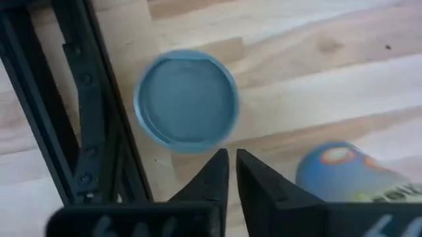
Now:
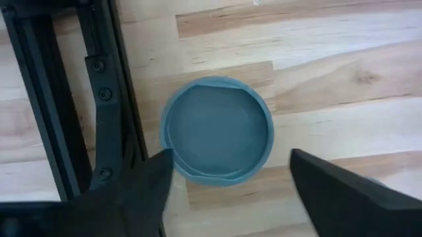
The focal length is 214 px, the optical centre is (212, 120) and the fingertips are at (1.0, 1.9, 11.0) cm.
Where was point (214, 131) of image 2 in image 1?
[185, 101]
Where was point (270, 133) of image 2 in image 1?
[235, 100]
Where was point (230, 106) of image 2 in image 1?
[197, 77]
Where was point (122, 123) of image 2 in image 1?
[104, 105]
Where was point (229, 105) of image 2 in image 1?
[196, 76]
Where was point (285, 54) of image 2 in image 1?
[254, 29]
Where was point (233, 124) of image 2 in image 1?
[201, 94]
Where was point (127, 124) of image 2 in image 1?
[109, 106]
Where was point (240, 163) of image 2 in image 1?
[211, 129]
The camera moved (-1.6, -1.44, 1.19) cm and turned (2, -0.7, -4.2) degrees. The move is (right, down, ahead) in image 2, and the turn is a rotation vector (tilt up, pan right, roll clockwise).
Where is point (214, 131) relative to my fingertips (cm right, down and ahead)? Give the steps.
Match in image 1: (185, 101)
Lens distortion: small
Without the rotation = (185, 101) rotated by (-2, 0.7, 4.2) degrees = (189, 107)
Disparity in x = 189 − 214 = -25 px
Pixels from centre = 189 − 212 = -23 px
Depth = (focal length × move right − pixels from centre × move ahead) ÷ disparity = (214 × (-1.6) − (-23) × 1.19) ÷ (-25) = (-342.4 − (-27.37)) ÷ (-25) = -315.03 ÷ (-25) = 12.6 cm
Right of the camera = (x − centre x) × depth ÷ focal length = (214 − 212) × 12.6 ÷ 214 = 0.1 cm
Down from the camera = (y − centre y) × depth ÷ focal length = (131 − 120) × 12.6 ÷ 214 = 0.6 cm
From the fingertips = (right, down, depth) − fingertips = (0.1, 0.6, 12.6) − (1.0, 1.9, 11.0) = (-0.9, -1.3, 1.6) cm
Between the fingers? no
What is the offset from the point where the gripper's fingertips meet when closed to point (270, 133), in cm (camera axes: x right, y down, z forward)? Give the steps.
Match in image 1: (235, 100)
Lens distortion: small
Without the rotation = (235, 100) rotated by (-2, 0.7, 4.2) degrees = (239, 109)
Disparity in x = 239 − 270 = -31 px
Pixels from centre = 239 − 212 = 27 px
Depth = (focal length × move right − pixels from centre × move ahead) ÷ disparity = (214 × (-1.6) − 27 × 1.19) ÷ (-31) = (-342.4 − 32.13) ÷ (-31) = -374.53 ÷ (-31) = 12.1 cm
Right of the camera = (x − centre x) × depth ÷ focal length = (270 − 212) × 12.1 ÷ 214 = 3.3 cm
Down from the camera = (y − centre y) × depth ÷ focal length = (133 − 120) × 12.1 ÷ 214 = 0.7 cm
From the fingertips = (right, down, depth) − fingertips = (3.3, 0.7, 12.1) − (1.0, 1.9, 11.0) = (2.3, -1.2, 1.1) cm
Between the fingers? maybe
